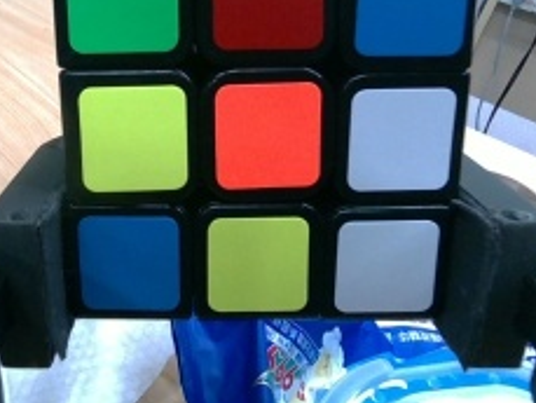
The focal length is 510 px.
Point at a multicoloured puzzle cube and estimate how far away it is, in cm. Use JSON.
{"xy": [265, 36], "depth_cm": 6.8}
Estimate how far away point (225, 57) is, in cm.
6.9
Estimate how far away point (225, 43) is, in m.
0.068
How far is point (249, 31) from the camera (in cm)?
6.8
